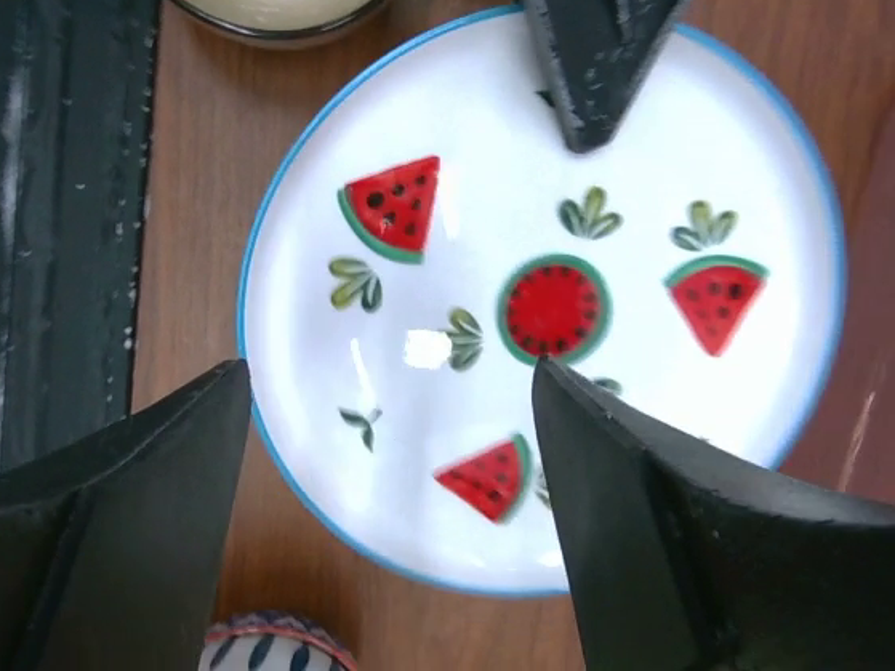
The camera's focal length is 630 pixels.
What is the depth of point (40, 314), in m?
0.313
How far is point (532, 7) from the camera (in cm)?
16.8
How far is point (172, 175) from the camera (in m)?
0.315
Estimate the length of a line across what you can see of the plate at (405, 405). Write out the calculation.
Physical size: about 21.6 cm
Edges: (268, 446), (805, 127)
Size in the image = sqrt((805 - 268)^2 + (446 - 127)^2) = 625 px
